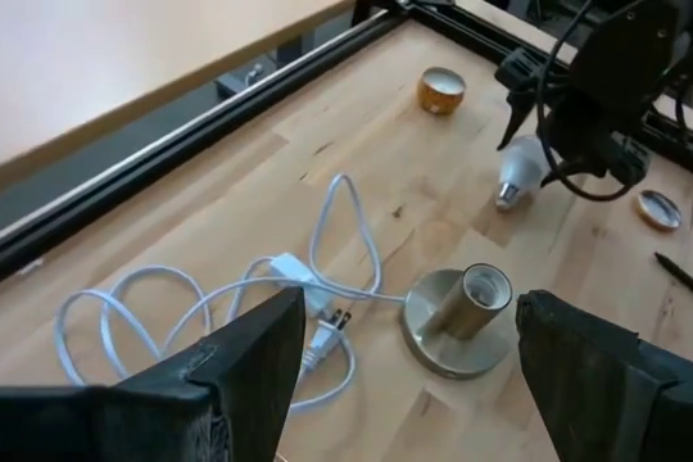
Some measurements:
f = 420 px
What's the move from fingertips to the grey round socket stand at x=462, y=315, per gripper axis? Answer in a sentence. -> The fingertips need to go 0.057 m to the right, 0.113 m down and 0.187 m forward.
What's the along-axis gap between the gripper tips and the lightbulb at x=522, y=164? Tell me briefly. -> 0.371 m ahead.
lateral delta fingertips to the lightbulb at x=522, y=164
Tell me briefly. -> Close to 0.155 m to the right.
